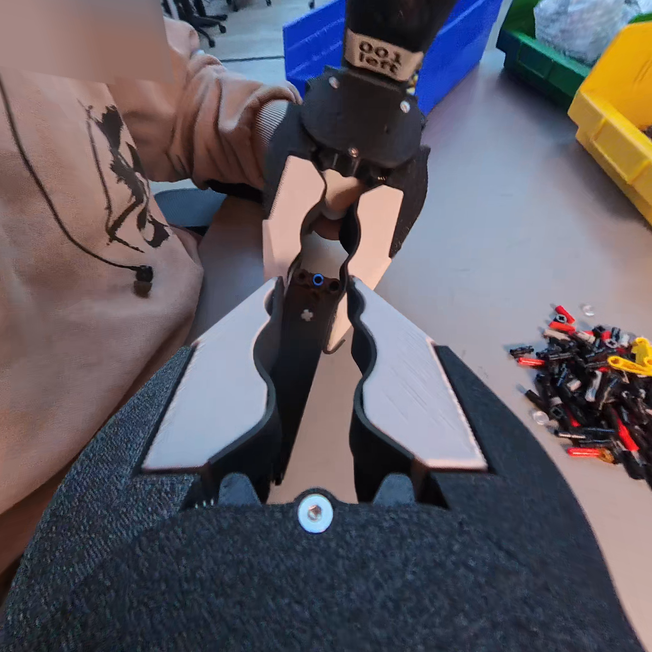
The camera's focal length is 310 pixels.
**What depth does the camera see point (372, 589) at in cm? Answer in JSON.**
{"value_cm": 4.5}

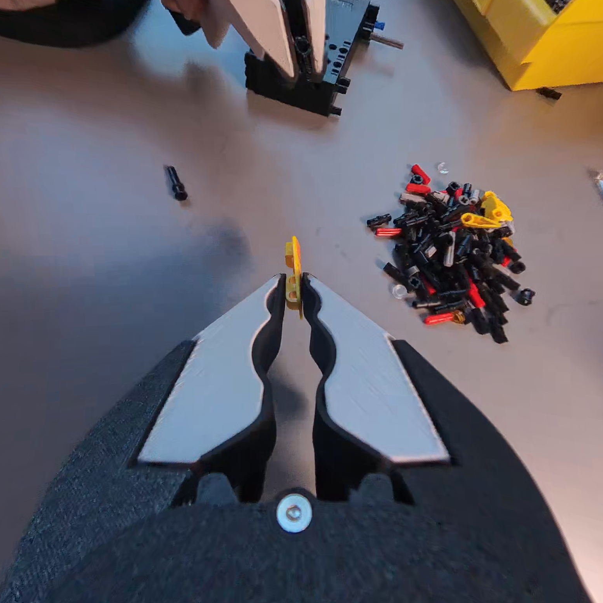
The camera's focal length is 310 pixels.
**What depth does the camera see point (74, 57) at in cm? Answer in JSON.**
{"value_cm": 23.3}

